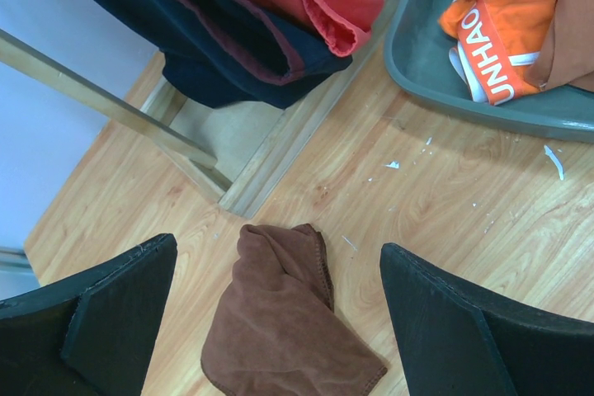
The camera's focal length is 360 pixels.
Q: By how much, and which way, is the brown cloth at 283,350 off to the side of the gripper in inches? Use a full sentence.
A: To line the gripper up with the brown cloth at 283,350, it needs to move 0.2 inches right.
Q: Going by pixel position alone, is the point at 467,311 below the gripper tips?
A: Yes.
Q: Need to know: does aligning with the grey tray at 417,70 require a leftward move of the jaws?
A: No
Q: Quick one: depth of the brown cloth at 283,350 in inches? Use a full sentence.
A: The camera sees the brown cloth at 283,350 at a depth of 12.9 inches.
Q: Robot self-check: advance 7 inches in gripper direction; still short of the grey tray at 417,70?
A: Yes
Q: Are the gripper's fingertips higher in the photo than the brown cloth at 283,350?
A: Yes.
